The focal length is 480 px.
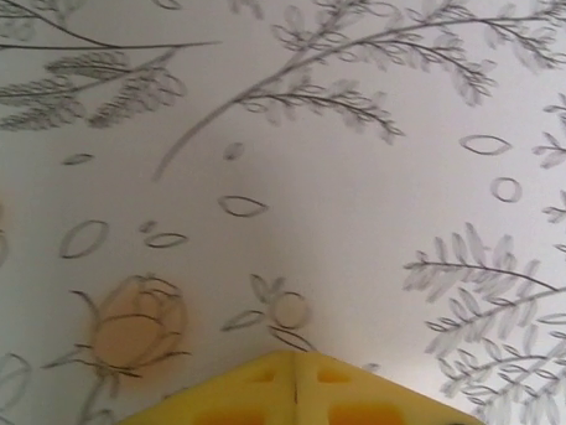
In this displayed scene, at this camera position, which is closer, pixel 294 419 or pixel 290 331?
pixel 294 419

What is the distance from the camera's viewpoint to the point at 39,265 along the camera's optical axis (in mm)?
91

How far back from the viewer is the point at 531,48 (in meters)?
0.11

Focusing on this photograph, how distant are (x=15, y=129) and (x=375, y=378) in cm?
8.0

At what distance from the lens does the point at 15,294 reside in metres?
0.09

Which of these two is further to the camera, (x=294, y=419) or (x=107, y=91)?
(x=107, y=91)

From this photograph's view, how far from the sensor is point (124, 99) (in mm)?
95

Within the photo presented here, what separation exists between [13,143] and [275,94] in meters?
0.05

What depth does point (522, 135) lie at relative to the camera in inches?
4.29

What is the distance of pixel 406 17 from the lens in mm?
106

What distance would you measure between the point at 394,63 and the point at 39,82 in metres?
0.07

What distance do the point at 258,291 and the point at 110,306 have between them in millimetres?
29

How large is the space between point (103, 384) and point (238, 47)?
7.2 cm

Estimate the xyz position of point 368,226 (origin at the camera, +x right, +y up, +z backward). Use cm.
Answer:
(1.8, -0.3, -10.2)

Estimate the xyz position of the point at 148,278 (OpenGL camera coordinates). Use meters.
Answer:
(-0.026, -0.013, -0.095)

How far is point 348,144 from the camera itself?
10.2 centimetres

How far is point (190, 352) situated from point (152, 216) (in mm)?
28

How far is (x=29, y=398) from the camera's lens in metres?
0.09

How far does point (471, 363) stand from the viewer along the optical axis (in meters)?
0.10

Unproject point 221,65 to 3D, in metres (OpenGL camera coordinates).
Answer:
(-0.013, 0.030, -0.098)

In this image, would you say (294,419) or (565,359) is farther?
(565,359)
